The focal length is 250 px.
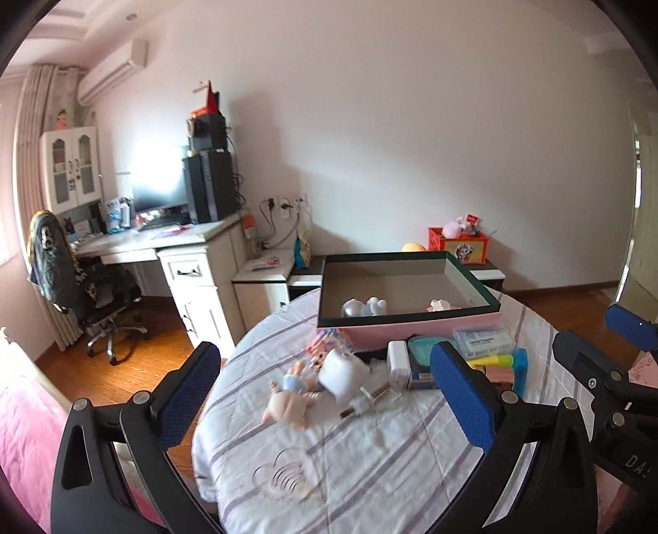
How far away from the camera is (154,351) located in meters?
1.351

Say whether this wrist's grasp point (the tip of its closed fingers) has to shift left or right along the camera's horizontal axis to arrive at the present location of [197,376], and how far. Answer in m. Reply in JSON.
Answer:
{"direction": "left", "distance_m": 0.047}

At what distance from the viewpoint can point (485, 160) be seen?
1235 mm

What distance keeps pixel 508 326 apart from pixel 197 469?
0.498 meters

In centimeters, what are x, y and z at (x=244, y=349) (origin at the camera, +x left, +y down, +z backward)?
(12.1, 12.2, -36.6)

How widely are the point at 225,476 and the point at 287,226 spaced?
1.413 metres

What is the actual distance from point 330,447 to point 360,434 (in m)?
0.035

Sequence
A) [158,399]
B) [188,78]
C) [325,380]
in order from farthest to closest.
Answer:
[188,78] → [325,380] → [158,399]

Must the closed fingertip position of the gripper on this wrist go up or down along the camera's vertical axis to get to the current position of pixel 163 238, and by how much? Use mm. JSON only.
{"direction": "up", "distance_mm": 191}

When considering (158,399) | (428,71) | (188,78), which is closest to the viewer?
(158,399)

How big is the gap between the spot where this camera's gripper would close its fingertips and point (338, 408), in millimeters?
179

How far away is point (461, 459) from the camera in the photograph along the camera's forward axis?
0.170 meters

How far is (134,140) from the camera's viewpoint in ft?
4.409

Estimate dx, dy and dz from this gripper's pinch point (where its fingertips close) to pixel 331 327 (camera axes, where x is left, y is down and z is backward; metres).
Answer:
(-0.012, 0.042, -0.199)

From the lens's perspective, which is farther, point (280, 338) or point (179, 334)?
point (179, 334)

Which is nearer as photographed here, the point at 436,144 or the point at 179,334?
the point at 436,144

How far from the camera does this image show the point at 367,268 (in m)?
0.545

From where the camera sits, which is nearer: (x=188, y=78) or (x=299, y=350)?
(x=299, y=350)

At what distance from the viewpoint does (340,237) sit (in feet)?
4.997

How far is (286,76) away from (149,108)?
1.064 m

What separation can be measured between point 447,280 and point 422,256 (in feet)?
0.261

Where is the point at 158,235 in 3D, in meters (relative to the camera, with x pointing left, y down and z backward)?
(0.864, -0.181, -1.125)

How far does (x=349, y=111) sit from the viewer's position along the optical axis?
4.025 feet

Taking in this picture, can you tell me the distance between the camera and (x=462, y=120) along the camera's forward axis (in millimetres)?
1162

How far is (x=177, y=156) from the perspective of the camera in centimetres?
125.2

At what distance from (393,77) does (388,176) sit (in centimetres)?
62.7

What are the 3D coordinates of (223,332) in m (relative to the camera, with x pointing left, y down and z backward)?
(0.516, 0.323, -1.228)
